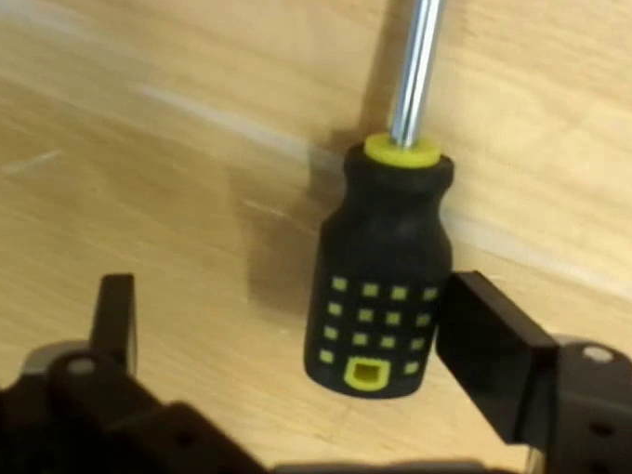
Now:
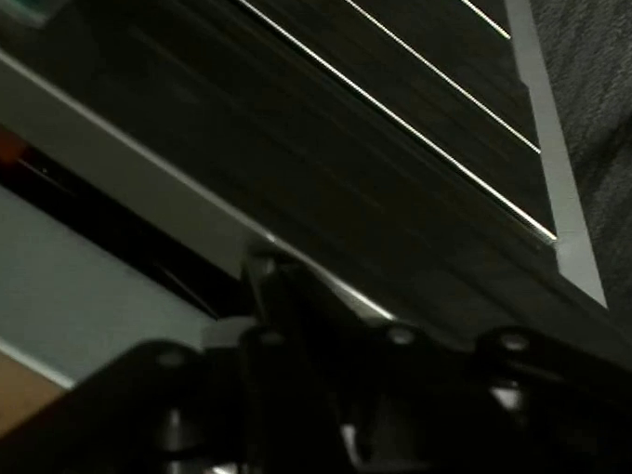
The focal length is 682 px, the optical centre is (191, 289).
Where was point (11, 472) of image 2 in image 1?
on the gripper
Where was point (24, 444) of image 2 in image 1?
on the gripper
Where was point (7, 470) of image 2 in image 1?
on the gripper
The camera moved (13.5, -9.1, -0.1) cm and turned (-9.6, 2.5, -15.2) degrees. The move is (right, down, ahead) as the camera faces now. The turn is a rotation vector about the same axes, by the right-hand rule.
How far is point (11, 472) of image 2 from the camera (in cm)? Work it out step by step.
In image 1: it moves with the camera, so can't triangulate
Depth: about 9.0 cm
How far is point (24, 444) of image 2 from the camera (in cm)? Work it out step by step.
In image 1: it moves with the camera, so can't triangulate
Depth: about 9.6 cm
